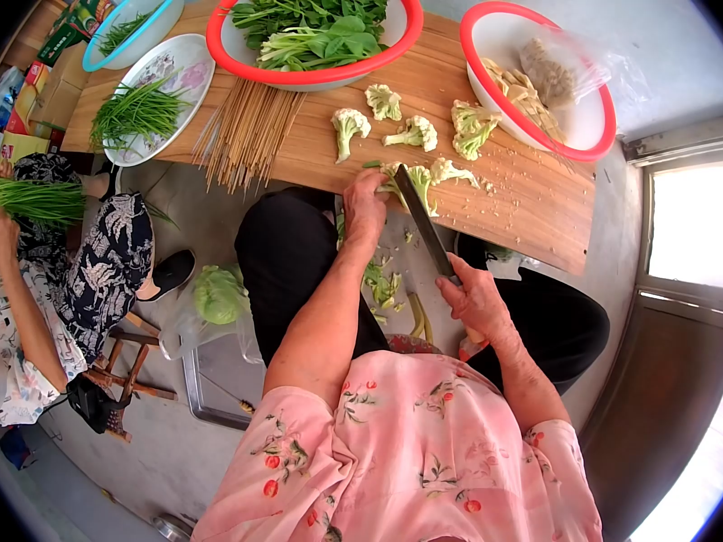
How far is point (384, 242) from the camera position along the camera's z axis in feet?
2.495

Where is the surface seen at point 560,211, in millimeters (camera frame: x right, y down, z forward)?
(416, -124, 461)

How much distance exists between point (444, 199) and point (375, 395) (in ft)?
1.120

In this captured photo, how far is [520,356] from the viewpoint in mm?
294

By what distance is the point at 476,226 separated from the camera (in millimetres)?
463

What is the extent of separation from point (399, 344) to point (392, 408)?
25.3 cm

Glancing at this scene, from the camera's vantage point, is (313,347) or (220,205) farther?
(220,205)

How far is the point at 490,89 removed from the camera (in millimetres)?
327

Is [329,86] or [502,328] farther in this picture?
[329,86]

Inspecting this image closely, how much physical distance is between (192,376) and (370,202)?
86.5cm

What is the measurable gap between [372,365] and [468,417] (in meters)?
0.123

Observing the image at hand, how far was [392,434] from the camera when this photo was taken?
21.3cm

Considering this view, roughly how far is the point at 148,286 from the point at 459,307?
0.792m

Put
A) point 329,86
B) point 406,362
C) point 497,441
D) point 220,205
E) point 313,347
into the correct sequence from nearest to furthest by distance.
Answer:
point 497,441 → point 313,347 → point 406,362 → point 329,86 → point 220,205

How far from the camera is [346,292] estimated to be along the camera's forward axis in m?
0.333

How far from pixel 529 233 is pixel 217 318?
28.97 inches

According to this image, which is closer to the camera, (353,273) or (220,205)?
(353,273)

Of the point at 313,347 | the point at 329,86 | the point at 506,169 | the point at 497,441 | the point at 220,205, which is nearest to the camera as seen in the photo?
the point at 497,441

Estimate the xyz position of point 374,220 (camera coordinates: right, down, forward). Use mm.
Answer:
(18, -68, 371)

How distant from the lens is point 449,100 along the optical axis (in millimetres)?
435

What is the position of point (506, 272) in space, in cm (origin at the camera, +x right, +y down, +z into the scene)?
(45.5, 0.4, 78.8)

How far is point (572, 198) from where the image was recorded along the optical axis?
18.10 inches

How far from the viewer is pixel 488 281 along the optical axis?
0.325 metres
